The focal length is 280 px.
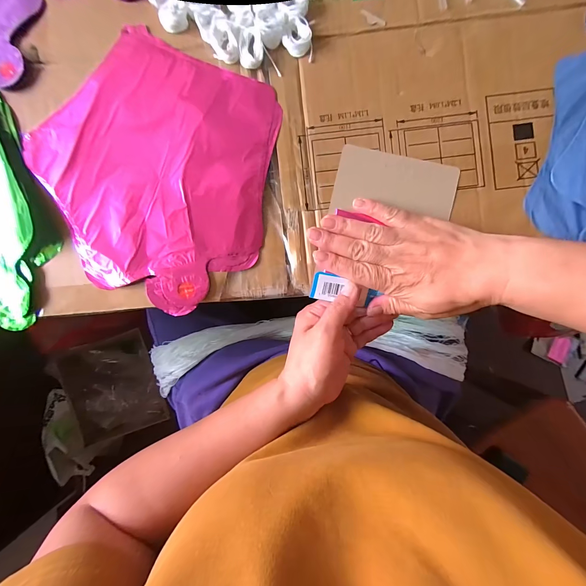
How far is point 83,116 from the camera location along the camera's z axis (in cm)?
28.3

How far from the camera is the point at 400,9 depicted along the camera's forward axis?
10.71 inches

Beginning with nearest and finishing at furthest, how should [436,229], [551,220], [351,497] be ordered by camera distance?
[351,497], [436,229], [551,220]

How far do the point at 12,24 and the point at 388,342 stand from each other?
0.586 meters

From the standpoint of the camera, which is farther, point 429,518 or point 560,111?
point 560,111

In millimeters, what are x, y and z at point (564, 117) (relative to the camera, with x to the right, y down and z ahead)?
(256, -165, 265)

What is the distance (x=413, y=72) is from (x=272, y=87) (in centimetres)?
13.7

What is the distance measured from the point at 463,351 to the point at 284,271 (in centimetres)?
36.1

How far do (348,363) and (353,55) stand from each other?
30.5 cm

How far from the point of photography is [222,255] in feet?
0.892

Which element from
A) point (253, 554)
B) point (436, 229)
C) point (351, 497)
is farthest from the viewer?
point (436, 229)

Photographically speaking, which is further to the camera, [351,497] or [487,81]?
[487,81]

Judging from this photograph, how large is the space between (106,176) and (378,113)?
0.902ft

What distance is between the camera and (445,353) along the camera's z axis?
1.449ft

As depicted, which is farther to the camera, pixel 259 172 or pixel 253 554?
pixel 259 172

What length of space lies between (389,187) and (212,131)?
18.0 cm

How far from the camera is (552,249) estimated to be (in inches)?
7.79

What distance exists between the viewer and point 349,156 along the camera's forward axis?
27.2cm

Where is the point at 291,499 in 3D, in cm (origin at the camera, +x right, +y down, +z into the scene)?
(-0.1, 11.4, 15.5)

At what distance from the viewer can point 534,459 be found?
1.956ft

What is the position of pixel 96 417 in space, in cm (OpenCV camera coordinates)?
(-48.9, 31.1, 70.0)

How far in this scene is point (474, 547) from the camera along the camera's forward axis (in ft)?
0.441

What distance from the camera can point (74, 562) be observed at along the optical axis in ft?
0.578
